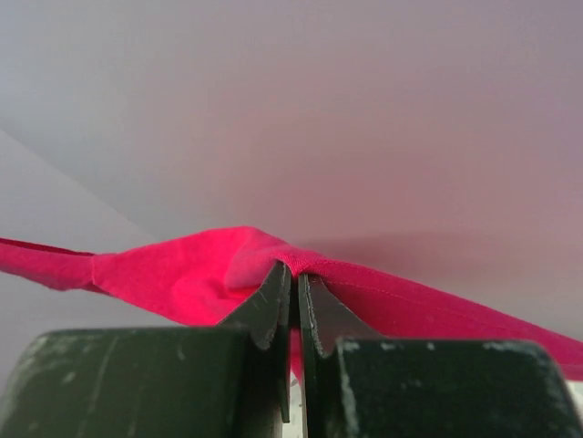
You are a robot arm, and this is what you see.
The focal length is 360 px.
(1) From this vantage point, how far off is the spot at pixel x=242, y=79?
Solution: 30.4 centimeters
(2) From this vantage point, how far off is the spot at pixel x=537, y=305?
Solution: 41.2 centimeters
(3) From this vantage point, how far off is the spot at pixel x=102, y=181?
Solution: 56.8 centimeters
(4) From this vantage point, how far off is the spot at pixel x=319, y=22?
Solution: 23.6 centimeters
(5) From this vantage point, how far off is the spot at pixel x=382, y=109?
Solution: 27.4 centimeters
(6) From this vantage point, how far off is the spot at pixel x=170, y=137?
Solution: 41.5 centimeters
